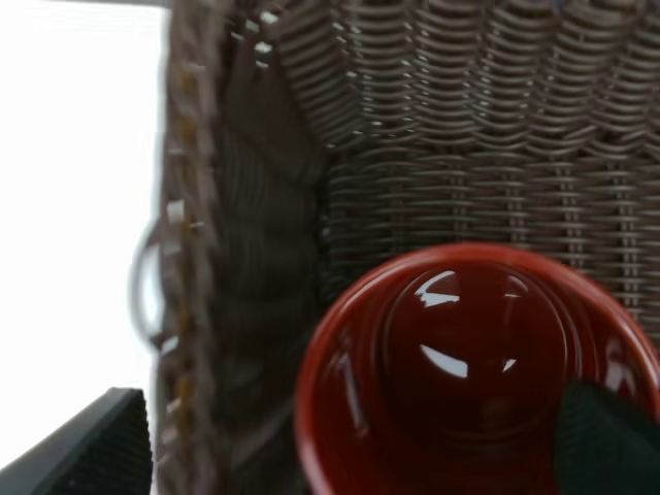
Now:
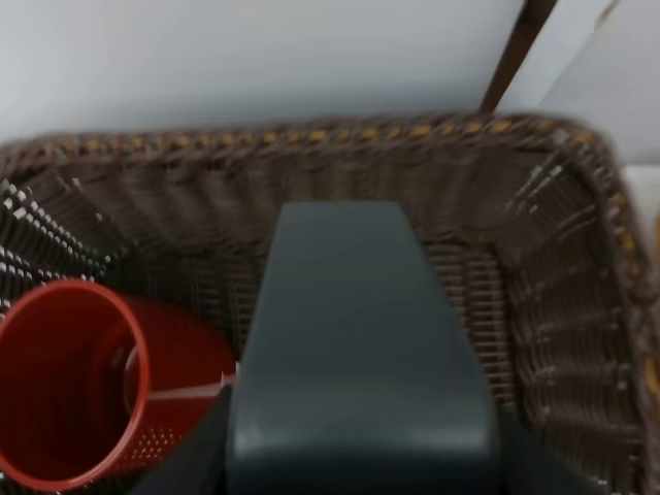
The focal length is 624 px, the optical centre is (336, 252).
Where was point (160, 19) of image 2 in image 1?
out of view
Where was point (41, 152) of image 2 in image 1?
out of view
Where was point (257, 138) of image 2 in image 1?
out of view
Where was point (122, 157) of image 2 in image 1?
out of view
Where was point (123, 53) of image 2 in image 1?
out of view
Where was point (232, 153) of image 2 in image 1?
out of view
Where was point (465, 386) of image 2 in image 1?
on the gripper
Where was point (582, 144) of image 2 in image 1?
out of view
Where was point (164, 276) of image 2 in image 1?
[412, 177]
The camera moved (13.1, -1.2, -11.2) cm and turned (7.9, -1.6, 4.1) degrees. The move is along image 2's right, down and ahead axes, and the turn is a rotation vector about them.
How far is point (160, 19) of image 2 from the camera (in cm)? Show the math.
Same point in image 1: out of view, so can't triangulate
Depth ≈ 28.6 cm
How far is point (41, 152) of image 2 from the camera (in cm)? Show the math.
Same point in image 1: out of view, so can't triangulate
Depth ≈ 28.5 cm
